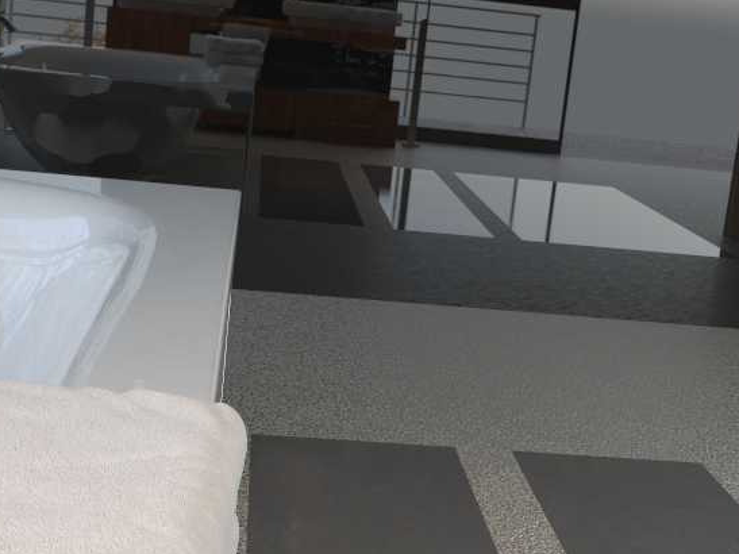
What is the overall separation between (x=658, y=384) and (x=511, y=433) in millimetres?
660

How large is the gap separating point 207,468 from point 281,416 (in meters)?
1.93

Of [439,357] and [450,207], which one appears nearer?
[439,357]

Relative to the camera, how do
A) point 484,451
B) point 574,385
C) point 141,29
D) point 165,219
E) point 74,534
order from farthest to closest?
1. point 141,29
2. point 574,385
3. point 484,451
4. point 165,219
5. point 74,534

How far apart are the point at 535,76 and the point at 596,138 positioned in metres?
0.27

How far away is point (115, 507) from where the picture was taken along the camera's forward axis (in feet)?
2.11

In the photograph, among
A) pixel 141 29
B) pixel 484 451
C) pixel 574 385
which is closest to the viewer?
pixel 484 451

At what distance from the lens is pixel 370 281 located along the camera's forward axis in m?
3.72

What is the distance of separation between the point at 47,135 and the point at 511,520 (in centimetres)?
198

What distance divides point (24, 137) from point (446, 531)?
78.3 inches

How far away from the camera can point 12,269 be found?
2.17 metres

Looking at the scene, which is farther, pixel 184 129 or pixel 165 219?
pixel 184 129

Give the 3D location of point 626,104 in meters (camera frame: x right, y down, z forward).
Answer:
(0.79, -0.53, 3.65)

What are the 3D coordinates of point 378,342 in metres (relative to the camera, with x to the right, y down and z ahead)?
(0.03, 0.18, 3.28)

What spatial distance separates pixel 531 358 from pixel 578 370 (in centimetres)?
14

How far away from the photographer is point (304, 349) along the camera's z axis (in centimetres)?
315

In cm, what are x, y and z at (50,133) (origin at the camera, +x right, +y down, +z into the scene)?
(-94, -42, 353)

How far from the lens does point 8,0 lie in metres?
3.43

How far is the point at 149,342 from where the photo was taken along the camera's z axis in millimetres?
1367

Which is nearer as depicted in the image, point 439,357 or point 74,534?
point 74,534

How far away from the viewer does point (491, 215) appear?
3701mm

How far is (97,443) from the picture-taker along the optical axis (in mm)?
730

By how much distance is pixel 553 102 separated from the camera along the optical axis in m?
3.63
